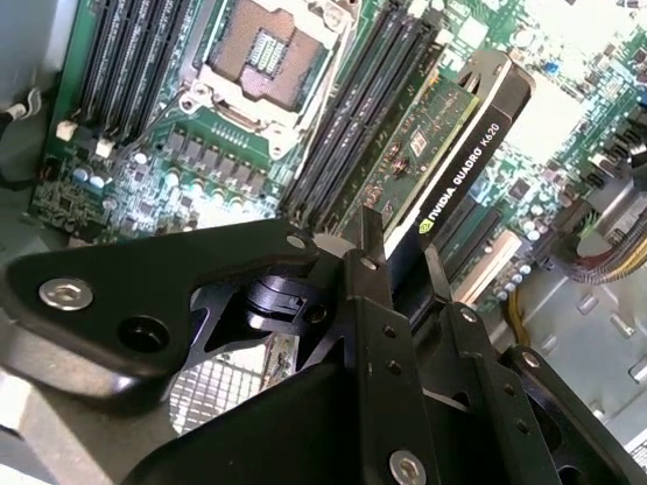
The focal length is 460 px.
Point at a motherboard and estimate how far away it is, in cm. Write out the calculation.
Location: (216, 104)
Edge pixels: (46, 146), (633, 146)
Apparent size = 633 - 46 = 587 px
True size ≈ 36.4 cm
Depth = focal length · true size / apparent size = 460 · 36.4 / 587 = 28.5 cm
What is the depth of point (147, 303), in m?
0.07
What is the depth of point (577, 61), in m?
0.27
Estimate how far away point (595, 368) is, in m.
0.27
